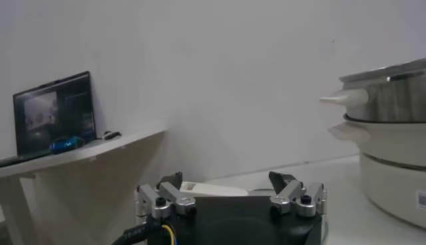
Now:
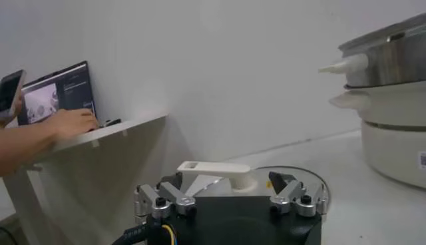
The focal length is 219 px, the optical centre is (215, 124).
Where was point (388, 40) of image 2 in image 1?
[388, 79]
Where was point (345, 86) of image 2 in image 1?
[345, 116]
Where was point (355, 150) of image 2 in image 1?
[353, 177]
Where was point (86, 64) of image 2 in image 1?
[88, 75]
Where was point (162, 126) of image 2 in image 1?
[160, 140]
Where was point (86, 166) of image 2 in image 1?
[81, 176]
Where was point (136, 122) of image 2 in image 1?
[134, 137]
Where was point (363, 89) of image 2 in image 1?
[362, 123]
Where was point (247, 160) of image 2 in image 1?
[244, 180]
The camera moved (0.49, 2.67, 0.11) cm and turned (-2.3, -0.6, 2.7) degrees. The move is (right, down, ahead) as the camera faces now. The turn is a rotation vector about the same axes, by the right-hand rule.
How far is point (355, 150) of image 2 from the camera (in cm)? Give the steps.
In image 1: (353, 177)
Lens distortion: small
Corrected for the turn = (353, 177) rotated by (2.3, 0.6, -2.7) degrees = (357, 162)
Parallax in y = 162 - 150 = 12 px
Pixels from centre = 162 - 124 = 38 px
Depth = (focal length * move down - pixels from centre * move ahead) / parallax = (219 * 2.67 - 38 * 0.11) / 12 = (584.73 - 4.18) / 12 = 580.55 / 12 = 48.4 cm
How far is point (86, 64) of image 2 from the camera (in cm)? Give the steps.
In image 1: (88, 75)
Lens distortion: small
Corrected for the turn = (88, 75) rotated by (2.3, 0.6, -2.7) degrees = (88, 72)
Parallax in y = 72 - 64 = 8 px, too small to triangulate
Estimated depth ≈ 78.6 cm
